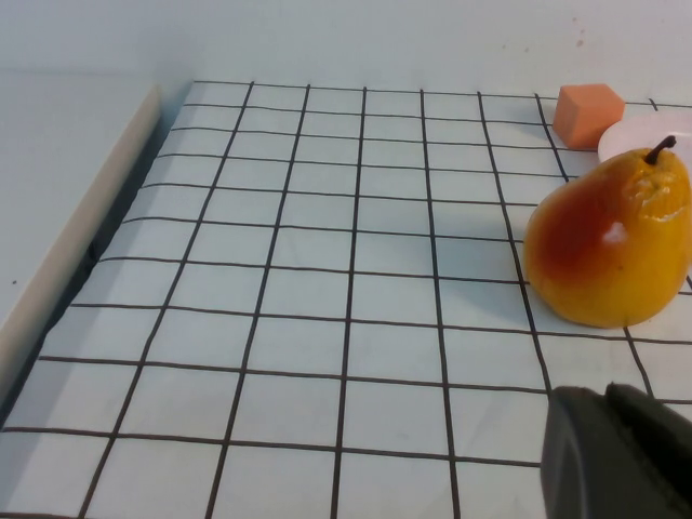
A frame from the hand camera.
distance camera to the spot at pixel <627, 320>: 39 cm.
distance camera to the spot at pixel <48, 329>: 39 cm.
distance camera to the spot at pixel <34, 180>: 46 cm.
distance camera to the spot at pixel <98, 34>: 58 cm.
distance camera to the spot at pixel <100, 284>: 40 cm.
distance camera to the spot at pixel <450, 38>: 60 cm.
